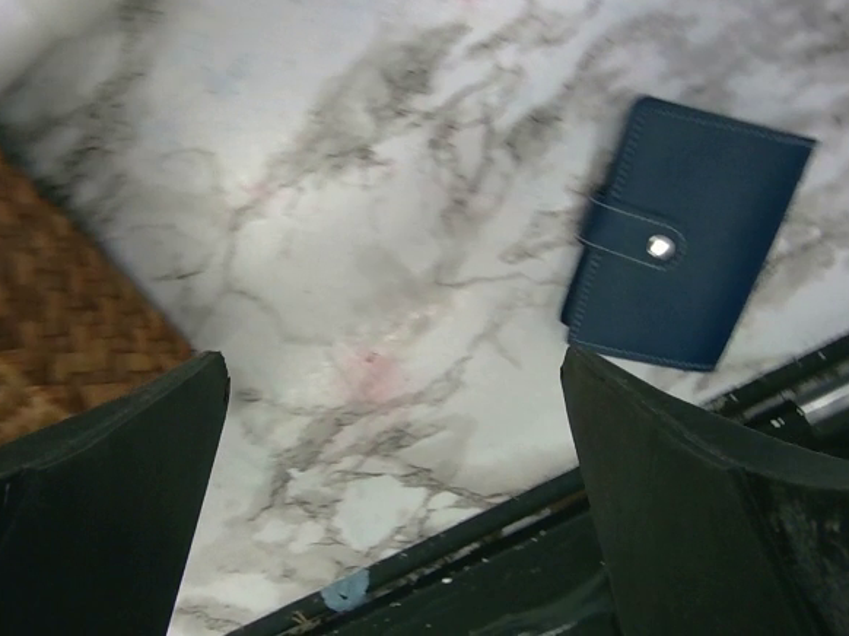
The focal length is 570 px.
Q1. Does the card holder seen at (690, 235) lie on the left-hand or right-hand side of the gripper?
A1. right

Q2. how much further does the gripper need to advance to be level with the card holder seen at (690, 235)
[centimetres] No need to be exact. Just the number.
A2. 8

